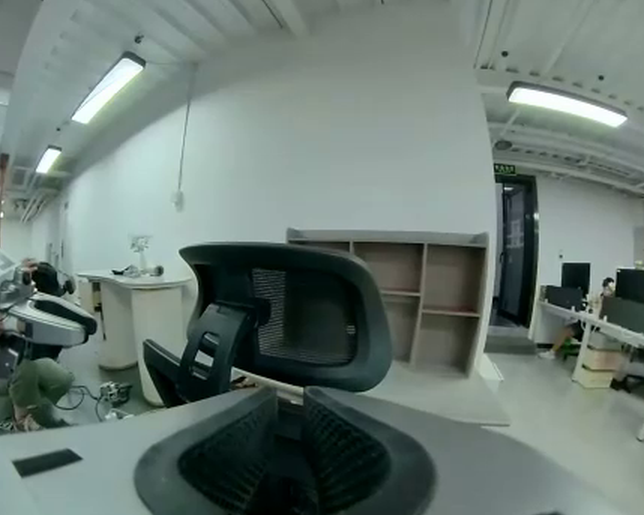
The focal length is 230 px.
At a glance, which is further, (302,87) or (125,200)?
(125,200)

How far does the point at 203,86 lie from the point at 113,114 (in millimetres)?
2027

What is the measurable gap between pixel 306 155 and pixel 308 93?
433 millimetres

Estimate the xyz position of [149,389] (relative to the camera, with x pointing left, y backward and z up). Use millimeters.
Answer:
(944, -911, -730)

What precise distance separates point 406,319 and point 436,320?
0.139 metres

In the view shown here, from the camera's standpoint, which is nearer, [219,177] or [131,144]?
[219,177]

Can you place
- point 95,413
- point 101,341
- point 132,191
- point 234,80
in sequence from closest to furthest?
point 95,413 < point 101,341 < point 234,80 < point 132,191

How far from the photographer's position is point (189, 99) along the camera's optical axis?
162.2cm

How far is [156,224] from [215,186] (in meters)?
0.738

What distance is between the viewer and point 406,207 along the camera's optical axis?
3.589ft

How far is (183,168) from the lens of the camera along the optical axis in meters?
1.578

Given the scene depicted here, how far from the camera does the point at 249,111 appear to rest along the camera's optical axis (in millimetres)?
1404

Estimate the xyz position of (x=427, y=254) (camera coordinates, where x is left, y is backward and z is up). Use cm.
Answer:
(-47.5, -100.2, 1.8)

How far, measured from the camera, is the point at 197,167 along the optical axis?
1.532m

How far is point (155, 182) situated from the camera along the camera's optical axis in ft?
5.598

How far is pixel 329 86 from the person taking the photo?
4.027 ft

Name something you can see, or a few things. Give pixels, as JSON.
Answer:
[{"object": "chair", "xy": [296, 298]}]

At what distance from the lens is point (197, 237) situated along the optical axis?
149.1 centimetres
